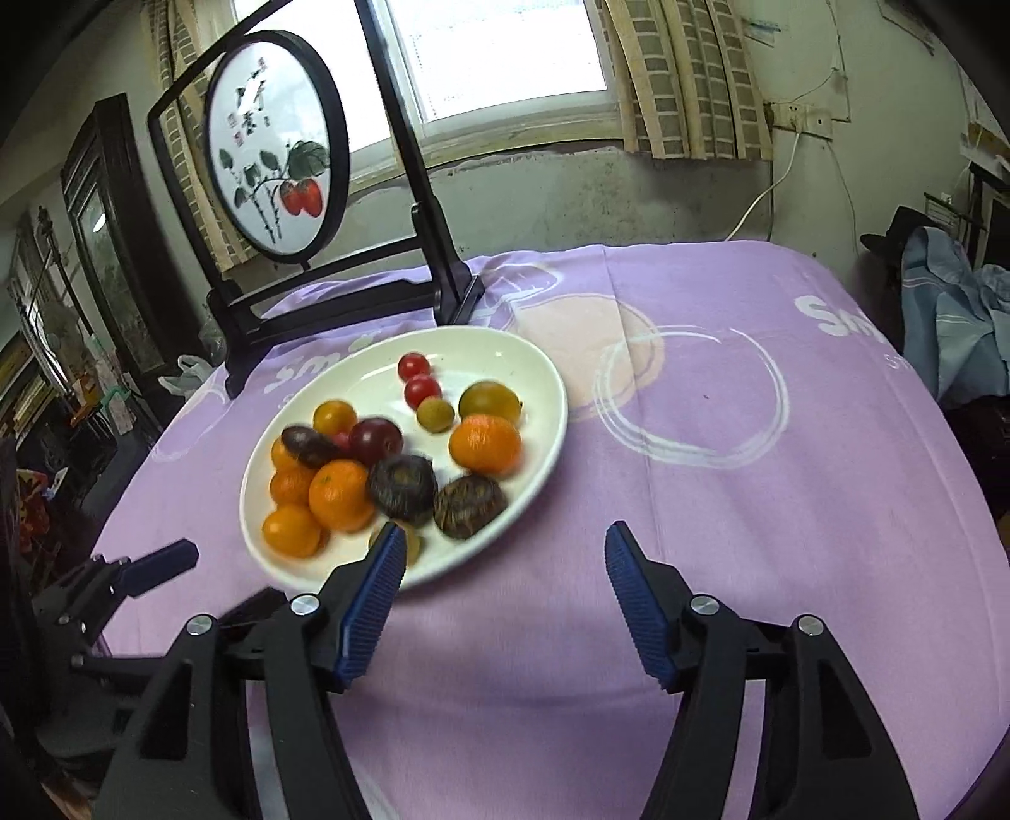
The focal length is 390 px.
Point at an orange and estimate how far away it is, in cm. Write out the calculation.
Position in the image: (485, 445)
Edge pixels: (451, 434), (520, 453)
Size in pixels = sqrt((520 - 451)^2 + (453 - 434)^2) = 72 px
Actual size: about 4.2 cm
Distance from the camera = focal length * actual size / size in pixels = 390 * 4.2 / 72 = 22.8 cm
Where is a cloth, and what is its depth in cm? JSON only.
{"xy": [766, 445], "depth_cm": 20.8}
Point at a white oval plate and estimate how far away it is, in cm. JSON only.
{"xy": [464, 354], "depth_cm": 33.3}
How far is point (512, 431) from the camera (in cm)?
22.9
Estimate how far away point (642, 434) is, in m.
0.239
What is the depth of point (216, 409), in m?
0.431
